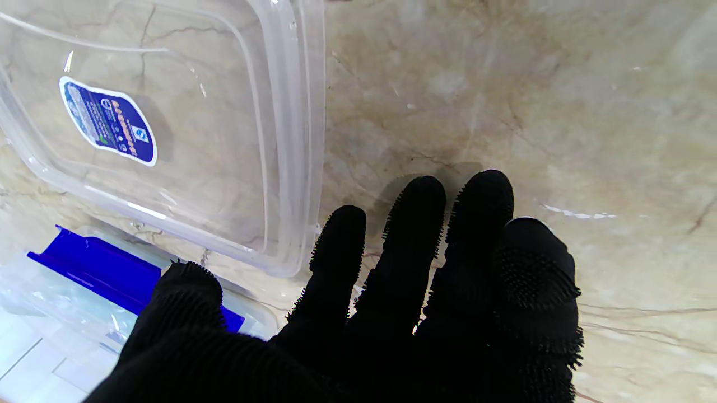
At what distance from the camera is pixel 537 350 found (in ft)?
0.23

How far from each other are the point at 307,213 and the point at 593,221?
11.4 cm

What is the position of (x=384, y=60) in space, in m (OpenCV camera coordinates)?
(0.011, -0.048, 0.097)

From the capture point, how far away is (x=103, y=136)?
0.17 meters

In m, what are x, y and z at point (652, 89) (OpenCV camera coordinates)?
(0.078, -0.032, 0.078)

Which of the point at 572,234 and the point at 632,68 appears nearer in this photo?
the point at 632,68

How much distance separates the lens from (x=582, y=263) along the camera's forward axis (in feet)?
0.37

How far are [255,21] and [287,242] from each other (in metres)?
0.10

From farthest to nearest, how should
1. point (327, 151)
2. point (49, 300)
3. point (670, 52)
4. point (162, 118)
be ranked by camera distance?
point (49, 300) > point (162, 118) > point (327, 151) > point (670, 52)

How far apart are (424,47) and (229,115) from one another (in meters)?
0.09

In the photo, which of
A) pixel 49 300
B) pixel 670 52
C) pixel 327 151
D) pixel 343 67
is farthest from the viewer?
pixel 49 300

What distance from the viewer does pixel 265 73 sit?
11.4 centimetres

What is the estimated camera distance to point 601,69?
0.08 m

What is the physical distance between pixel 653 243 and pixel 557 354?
6.5cm

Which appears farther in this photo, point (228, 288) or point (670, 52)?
point (228, 288)

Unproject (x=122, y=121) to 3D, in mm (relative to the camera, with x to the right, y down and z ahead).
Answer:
(-119, -47, 159)

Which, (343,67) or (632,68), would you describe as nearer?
(632,68)

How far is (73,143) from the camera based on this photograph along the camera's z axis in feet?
0.62

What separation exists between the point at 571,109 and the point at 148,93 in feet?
0.55

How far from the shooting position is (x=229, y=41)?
0.366ft

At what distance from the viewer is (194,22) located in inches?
4.42

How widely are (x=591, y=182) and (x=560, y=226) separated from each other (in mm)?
19

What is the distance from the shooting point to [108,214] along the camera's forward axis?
0.23 metres
